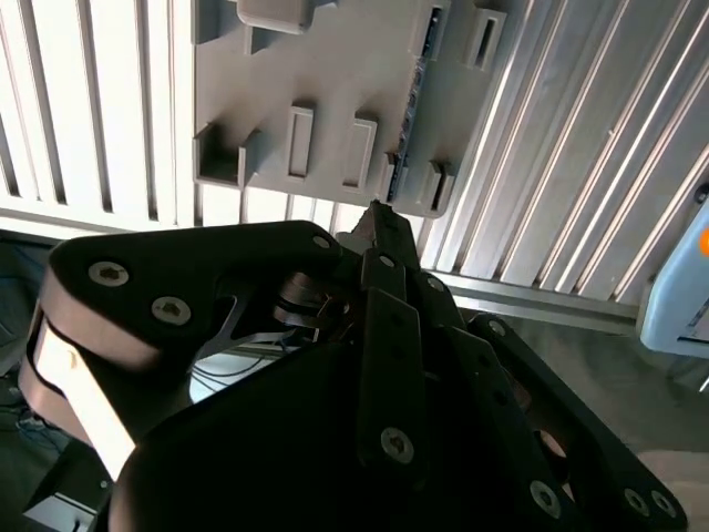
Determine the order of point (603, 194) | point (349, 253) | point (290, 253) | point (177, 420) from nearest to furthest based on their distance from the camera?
point (177, 420), point (290, 253), point (349, 253), point (603, 194)

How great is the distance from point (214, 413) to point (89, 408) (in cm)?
2.7

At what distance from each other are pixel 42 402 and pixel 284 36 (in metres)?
0.28

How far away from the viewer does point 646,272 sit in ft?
1.33

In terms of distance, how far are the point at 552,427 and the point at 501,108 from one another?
0.28 meters

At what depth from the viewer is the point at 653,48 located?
1.004ft

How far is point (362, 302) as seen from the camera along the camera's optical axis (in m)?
0.10

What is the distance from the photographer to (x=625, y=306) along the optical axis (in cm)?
42.9

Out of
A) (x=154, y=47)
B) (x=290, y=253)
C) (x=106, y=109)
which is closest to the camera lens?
(x=290, y=253)

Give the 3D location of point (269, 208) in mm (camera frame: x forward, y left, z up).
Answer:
(381, 72, 47)

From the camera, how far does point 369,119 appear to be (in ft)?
1.08

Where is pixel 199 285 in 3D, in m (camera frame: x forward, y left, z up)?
(0.088, 0.031, -0.005)

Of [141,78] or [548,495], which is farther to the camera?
[141,78]

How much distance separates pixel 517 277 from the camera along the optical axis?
41.4 centimetres

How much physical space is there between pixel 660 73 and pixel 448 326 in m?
0.33

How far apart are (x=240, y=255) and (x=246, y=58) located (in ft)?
0.85

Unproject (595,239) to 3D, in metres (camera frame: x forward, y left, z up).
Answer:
(0.390, -0.217, 0.020)

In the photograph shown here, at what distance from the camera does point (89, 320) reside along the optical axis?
0.244 feet

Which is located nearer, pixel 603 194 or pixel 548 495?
pixel 548 495

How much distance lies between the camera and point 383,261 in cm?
12.5

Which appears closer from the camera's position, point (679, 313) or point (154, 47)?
point (154, 47)

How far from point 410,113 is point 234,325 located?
24.6 cm

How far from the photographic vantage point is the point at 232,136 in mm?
343
